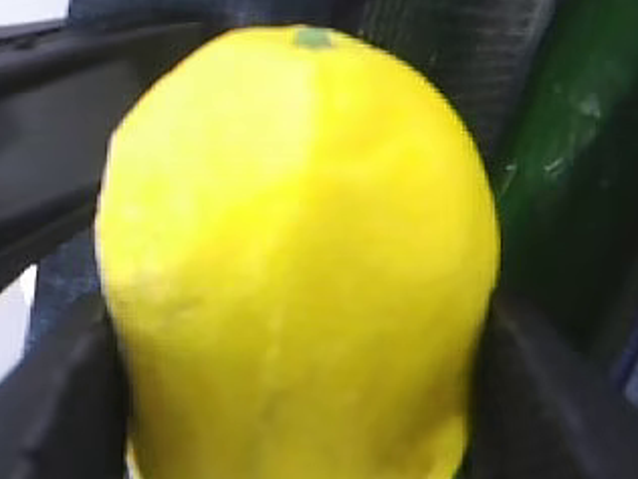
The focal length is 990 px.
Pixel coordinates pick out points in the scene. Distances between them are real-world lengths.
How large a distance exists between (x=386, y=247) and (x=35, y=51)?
0.086 m

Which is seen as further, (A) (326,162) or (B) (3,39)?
(B) (3,39)

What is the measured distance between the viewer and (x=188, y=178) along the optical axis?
4.15 inches

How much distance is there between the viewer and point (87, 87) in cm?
16.6

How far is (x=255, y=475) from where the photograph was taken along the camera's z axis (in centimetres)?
11.2

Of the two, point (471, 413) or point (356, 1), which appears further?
point (356, 1)

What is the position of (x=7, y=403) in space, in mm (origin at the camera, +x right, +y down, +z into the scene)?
(-28, 15, 92)

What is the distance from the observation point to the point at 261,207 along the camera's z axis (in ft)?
0.334

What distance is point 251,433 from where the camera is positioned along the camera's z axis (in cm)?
10.9

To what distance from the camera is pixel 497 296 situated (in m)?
0.116

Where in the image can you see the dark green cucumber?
(604, 128)

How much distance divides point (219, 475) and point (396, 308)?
0.028 meters

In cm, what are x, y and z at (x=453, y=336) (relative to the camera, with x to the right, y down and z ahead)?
(1.5, 1.1, 11.0)

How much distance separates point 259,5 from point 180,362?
0.078 m

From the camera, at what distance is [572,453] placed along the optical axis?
85 mm

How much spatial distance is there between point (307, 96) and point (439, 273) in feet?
0.078

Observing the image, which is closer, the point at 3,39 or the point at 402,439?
the point at 402,439

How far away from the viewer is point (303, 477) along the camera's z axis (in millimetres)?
112
